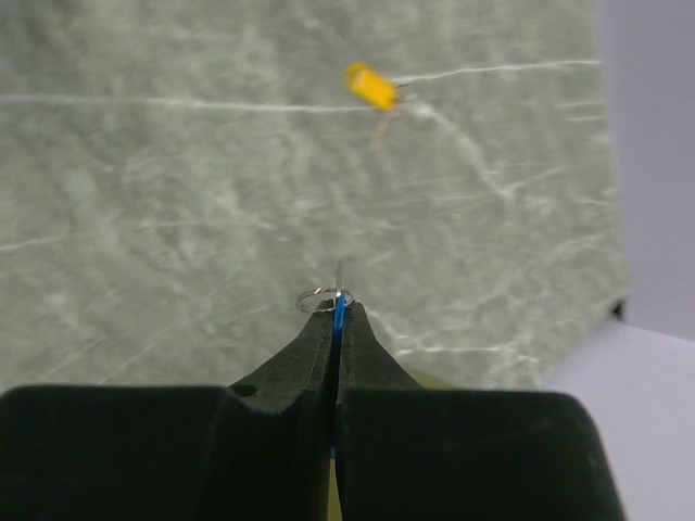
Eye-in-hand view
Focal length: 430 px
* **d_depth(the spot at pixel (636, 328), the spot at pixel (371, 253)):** 25 cm
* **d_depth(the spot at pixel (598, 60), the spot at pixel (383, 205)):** 13 cm
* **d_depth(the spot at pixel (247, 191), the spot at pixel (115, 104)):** 5 cm
